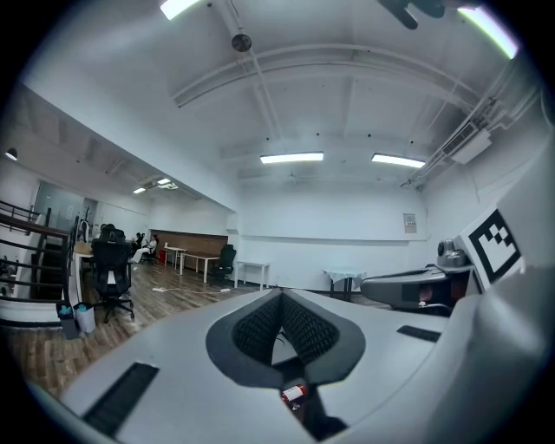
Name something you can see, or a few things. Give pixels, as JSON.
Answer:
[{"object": "bottle", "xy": [294, 394]}]

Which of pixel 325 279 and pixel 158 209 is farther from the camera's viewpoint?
pixel 158 209

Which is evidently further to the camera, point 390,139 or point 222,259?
point 222,259

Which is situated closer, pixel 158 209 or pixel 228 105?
pixel 228 105

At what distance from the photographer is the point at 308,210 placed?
362.8 cm

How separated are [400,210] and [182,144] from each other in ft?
18.23

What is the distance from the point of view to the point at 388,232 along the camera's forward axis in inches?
119.40

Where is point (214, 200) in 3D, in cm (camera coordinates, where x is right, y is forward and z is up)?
(-158.5, 297.9, 54.3)

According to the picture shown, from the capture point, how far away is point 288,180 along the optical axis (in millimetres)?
3777

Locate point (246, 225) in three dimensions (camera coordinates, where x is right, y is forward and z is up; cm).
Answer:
(-101.6, 395.6, -8.9)

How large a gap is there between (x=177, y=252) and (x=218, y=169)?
12.070 feet

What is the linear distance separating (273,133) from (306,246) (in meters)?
2.89

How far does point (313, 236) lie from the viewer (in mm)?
3494

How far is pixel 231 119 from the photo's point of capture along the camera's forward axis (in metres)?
2.16

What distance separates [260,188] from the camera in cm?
404.8

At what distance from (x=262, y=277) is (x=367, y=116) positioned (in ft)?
13.95

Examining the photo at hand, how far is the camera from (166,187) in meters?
3.71

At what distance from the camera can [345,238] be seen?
3.29 meters
